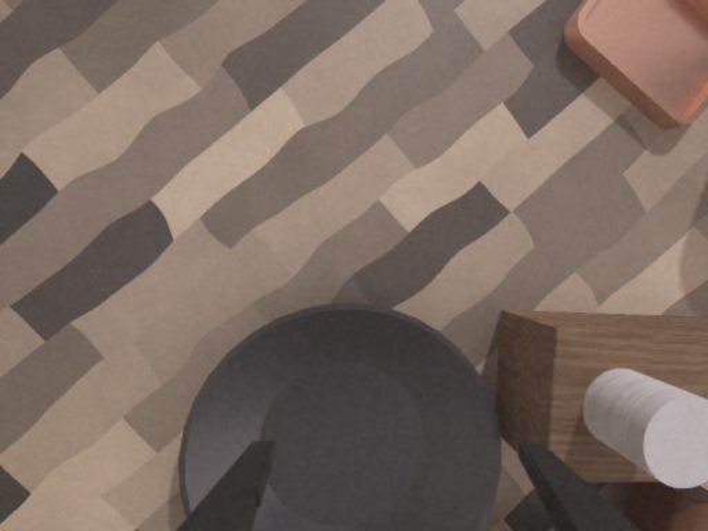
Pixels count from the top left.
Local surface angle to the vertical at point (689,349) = 90 deg
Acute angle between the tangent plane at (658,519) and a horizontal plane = 89 deg
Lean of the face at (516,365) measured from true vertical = 0 deg
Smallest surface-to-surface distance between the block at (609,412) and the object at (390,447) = 0.7 cm
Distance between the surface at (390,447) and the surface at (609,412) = 10.8 cm
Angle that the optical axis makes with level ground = 84 deg
